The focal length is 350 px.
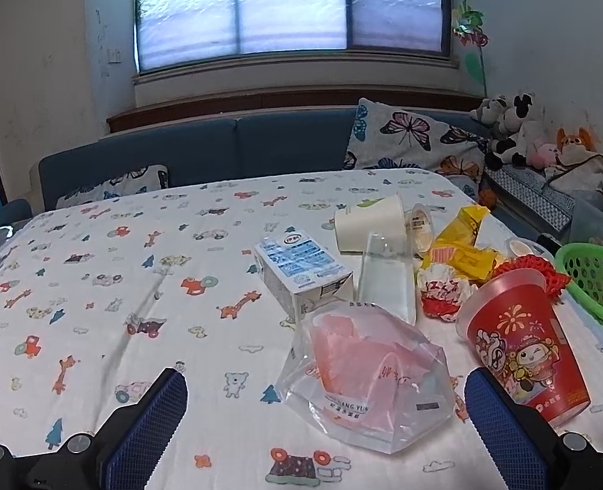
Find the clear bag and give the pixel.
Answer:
[369, 381]

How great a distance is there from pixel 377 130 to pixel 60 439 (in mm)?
1345

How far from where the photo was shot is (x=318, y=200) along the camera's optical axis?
59.4 centimetres

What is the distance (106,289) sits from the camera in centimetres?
39.7

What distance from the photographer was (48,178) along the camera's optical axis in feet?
4.456

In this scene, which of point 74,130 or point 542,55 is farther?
point 74,130

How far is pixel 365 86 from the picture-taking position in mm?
1825

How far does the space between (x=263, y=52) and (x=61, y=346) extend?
2059mm

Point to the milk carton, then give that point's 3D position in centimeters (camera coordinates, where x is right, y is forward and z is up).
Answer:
(301,274), at (0.0, 32.3, -2.8)

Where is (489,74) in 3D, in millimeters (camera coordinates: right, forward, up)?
(982, 1492, 942)

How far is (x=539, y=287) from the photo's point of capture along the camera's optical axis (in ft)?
0.736

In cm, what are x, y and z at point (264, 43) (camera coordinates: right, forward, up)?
(-24.8, 189.2, 126.2)

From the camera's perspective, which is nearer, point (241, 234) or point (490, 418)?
point (490, 418)

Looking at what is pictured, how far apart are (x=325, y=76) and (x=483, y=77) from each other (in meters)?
0.915

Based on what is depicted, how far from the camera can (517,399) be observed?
185 mm

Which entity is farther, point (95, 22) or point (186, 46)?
point (186, 46)

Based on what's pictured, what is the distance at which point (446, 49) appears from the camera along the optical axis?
1913mm

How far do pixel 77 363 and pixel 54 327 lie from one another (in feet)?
0.298

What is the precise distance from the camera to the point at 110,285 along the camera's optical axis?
1.323 ft
